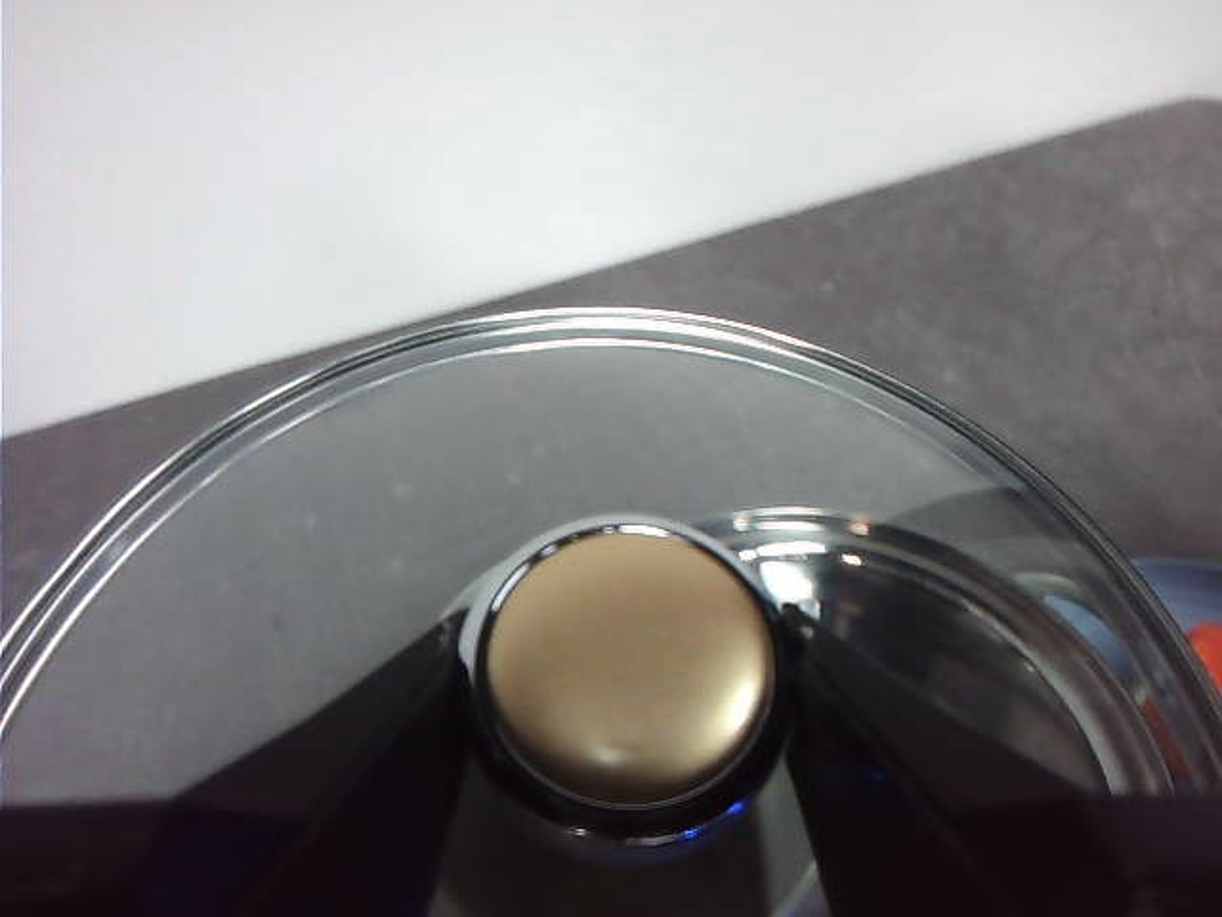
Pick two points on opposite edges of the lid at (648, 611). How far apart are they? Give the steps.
Actual span ≈ 22.0 cm
Edges: (23, 611), (1163, 611)
Span in the image = 1163 - 23 = 1140 px
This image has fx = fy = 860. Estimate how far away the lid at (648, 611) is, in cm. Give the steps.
Distance = focal length * actual span / span in the image = 860 * 22.0 / 1140 = 16.6 cm
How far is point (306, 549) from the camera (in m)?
0.185
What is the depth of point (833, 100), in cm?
81.6
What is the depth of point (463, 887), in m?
0.116
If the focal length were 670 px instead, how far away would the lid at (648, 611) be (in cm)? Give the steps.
Distance = focal length * actual span / span in the image = 670 * 22.0 / 1140 = 12.9 cm
